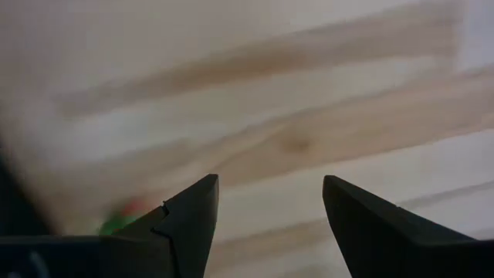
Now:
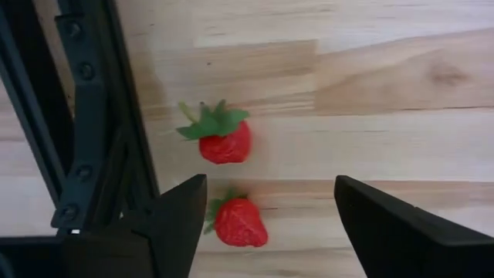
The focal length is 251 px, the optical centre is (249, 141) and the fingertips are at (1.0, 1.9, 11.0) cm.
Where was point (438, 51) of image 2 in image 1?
[287, 128]
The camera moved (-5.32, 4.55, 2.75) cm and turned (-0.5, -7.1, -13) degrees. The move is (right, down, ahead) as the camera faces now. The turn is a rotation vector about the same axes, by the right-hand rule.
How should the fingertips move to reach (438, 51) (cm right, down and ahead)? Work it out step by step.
Match in image 1: (287, 128)
Lens distortion: small
Without the rotation = (287, 128) rotated by (0.5, 7.1, 13) degrees = (322, 138)
Shift in x = 322 − 438 = -116 px
Pixels from centre = 322 − 249 = 73 px
Depth = (focal length × move right − pixels from centre × move ahead) ÷ shift = (251 × (-5.32) − 73 × 2.75) ÷ (-116) = (-1335.32 − 200.75) ÷ (-116) = -1536.07 ÷ (-116) = 13.2 cm
Right of the camera ≈ 10.1 cm
Down from the camera ≈ -4.8 cm
Offset = (right, down, depth) − fingertips = (10.1, -4.8, 13.2) − (1.0, 1.9, 11.0) = (9.1, -6.7, 2.2) cm
If I closed now, would that point be between the fingertips? no
